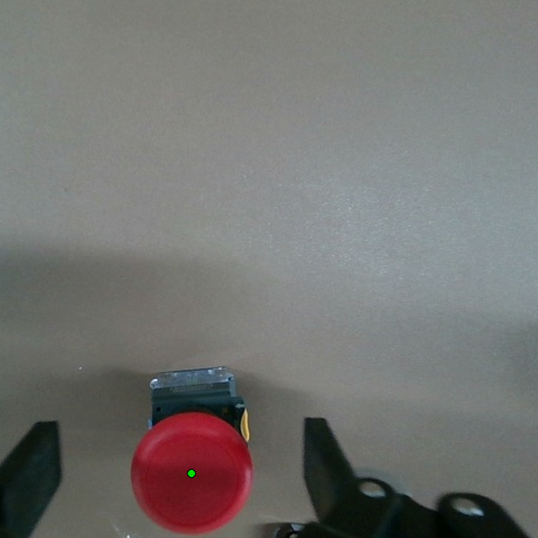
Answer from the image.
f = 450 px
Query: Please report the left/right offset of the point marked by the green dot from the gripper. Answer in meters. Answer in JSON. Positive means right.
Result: {"right_m": 0.004}
